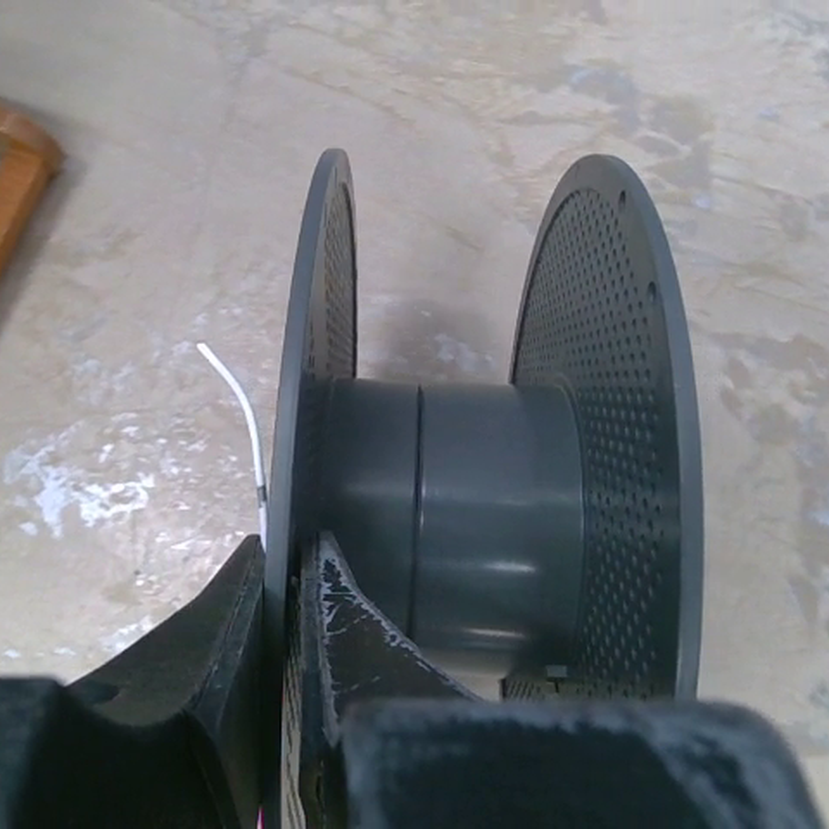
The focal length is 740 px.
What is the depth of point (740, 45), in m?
0.342
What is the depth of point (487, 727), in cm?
3.2
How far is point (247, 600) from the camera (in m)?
0.103
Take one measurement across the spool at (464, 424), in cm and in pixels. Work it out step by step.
Real size ~ 7.4 cm
Edges: (277, 421), (698, 429)
Size in the image = sqrt((698 - 277)**2 + (429 - 421)**2) = 421 px
